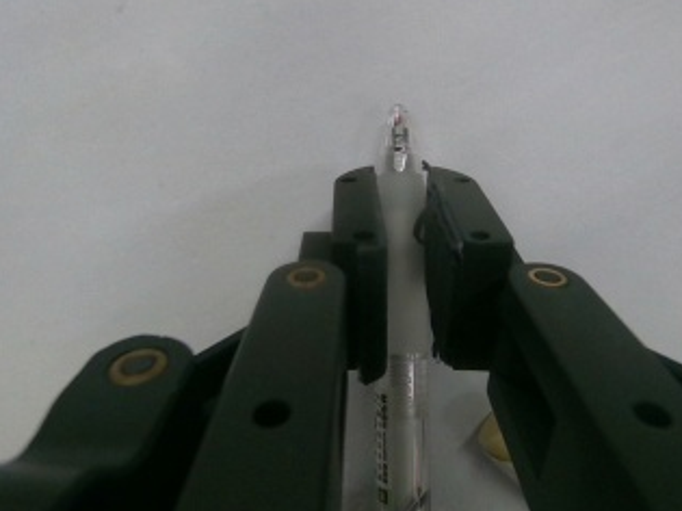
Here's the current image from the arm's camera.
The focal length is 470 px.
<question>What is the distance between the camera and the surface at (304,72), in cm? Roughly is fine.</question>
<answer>Maybe 11 centimeters.</answer>
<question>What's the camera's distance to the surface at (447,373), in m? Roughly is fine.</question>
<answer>That's 0.10 meters.</answer>
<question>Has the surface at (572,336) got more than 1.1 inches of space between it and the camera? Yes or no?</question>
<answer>yes</answer>
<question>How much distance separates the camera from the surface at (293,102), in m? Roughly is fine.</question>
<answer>It's about 0.11 meters away.</answer>
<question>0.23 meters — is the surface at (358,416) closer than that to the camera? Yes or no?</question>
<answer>yes</answer>
